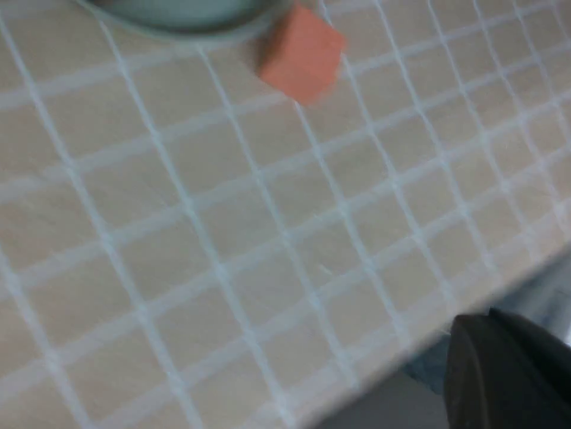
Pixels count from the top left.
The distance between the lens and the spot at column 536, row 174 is 434 mm.
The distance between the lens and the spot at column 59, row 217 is 266 mm.
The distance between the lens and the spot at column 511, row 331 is 106 mm.
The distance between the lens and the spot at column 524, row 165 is 429 mm.
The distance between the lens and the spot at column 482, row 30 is 429 mm.
